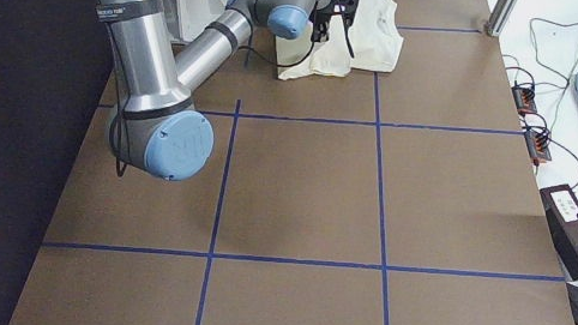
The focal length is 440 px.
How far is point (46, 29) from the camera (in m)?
1.060
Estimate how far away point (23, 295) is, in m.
0.965
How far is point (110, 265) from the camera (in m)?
1.005
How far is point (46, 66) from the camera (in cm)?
107.3
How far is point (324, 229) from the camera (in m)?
1.057
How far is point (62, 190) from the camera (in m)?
1.129
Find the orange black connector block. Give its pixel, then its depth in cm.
(524, 97), 137.5 cm
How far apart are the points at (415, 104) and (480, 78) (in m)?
0.232
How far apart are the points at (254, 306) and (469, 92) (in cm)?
85.0
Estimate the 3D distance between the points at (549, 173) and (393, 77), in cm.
51.8
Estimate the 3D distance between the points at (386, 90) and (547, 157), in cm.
50.1
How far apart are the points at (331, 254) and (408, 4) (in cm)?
93.4
